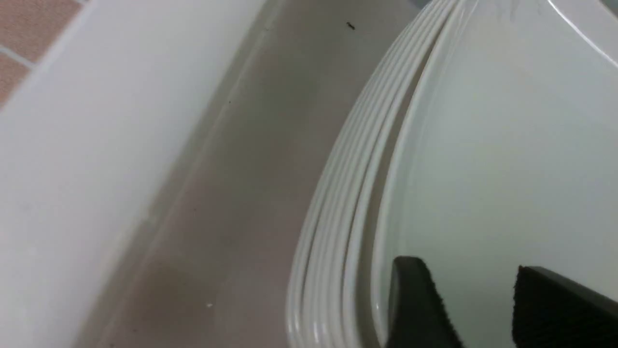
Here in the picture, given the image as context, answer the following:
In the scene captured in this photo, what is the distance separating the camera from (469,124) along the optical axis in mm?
205

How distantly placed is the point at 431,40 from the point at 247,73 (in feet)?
0.30

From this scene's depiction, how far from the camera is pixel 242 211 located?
20.3 cm

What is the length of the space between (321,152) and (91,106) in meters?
0.11

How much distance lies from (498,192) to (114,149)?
173 mm

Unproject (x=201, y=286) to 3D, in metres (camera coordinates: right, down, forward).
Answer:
(-0.047, 0.046, 0.187)

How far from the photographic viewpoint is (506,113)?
0.712ft

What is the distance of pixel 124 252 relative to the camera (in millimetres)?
178

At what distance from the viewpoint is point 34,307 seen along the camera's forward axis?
0.522ft

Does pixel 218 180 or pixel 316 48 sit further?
pixel 316 48

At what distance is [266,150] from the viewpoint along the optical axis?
8.48 inches

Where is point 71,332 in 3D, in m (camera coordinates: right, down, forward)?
(-0.089, 0.057, 0.163)

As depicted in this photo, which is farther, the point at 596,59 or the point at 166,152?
the point at 596,59

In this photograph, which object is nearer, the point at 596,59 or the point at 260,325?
the point at 260,325

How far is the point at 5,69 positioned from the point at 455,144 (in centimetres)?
19.0

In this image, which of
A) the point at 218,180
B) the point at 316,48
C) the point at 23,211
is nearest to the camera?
the point at 23,211

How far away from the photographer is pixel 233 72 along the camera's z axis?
218 millimetres

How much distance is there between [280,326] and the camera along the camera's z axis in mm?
199

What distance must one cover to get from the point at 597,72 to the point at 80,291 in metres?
0.28

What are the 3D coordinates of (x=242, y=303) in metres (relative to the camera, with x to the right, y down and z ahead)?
(-0.030, 0.055, 0.193)

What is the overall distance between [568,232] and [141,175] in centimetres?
20.6

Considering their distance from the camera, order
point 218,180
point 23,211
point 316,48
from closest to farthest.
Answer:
1. point 23,211
2. point 218,180
3. point 316,48

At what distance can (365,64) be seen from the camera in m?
0.26
